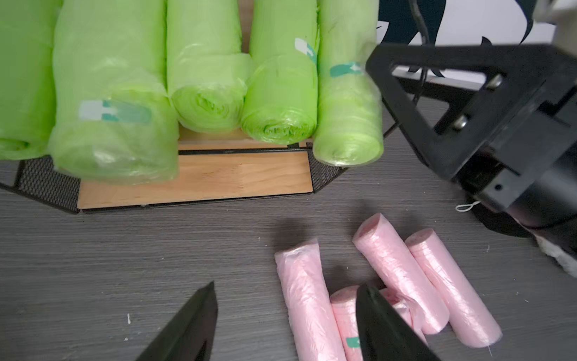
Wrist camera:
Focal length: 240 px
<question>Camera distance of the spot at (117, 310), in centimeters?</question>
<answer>In this image, the depth of the spot at (117, 310) is roughly 25.9 centimeters.</answer>
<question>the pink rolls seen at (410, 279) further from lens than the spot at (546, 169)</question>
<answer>Yes.</answer>
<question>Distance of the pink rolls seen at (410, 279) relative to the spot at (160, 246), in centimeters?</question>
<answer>The estimated distance from the pink rolls seen at (410, 279) to the spot at (160, 246) is 31.1 centimeters.</answer>
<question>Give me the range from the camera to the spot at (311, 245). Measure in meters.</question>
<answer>The spot at (311, 245) appears at a camera distance of 0.284 meters.</answer>
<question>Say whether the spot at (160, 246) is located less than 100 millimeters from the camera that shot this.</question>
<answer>No.</answer>
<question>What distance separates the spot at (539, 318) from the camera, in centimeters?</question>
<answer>From the viewpoint of this photo, the spot at (539, 318) is 39.3 centimeters away.</answer>
